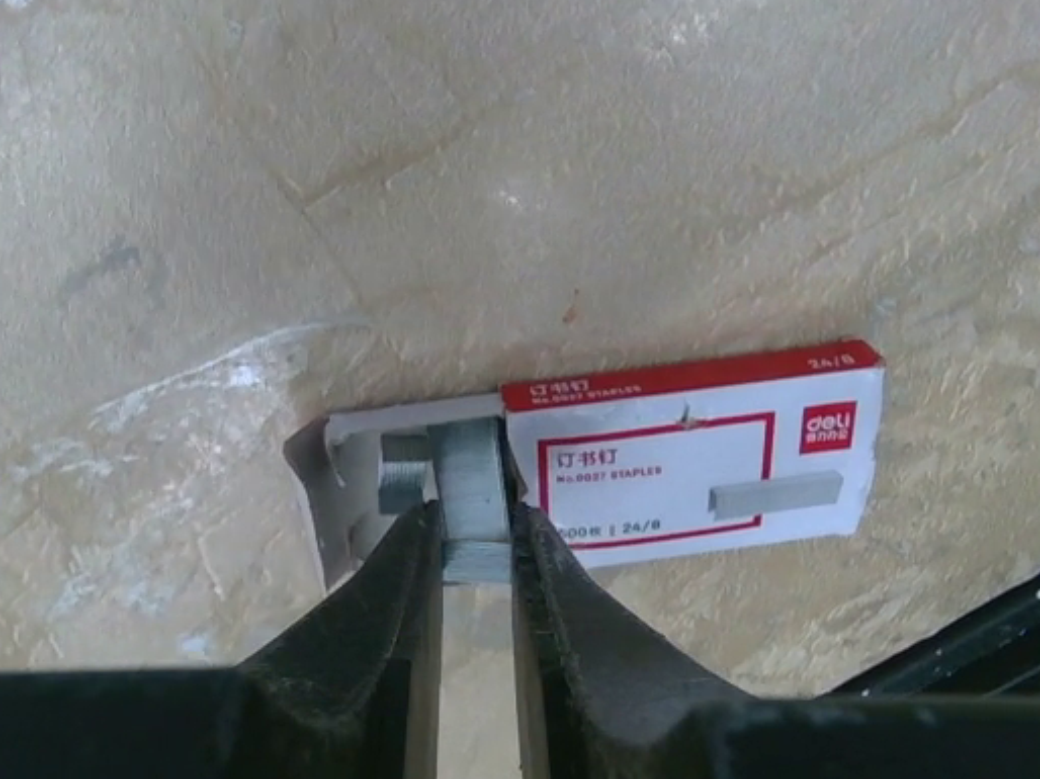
Input: Say the depth of the small red-and-white box at [695, 458]. Give it in cm.
Output: About 15.8 centimetres.
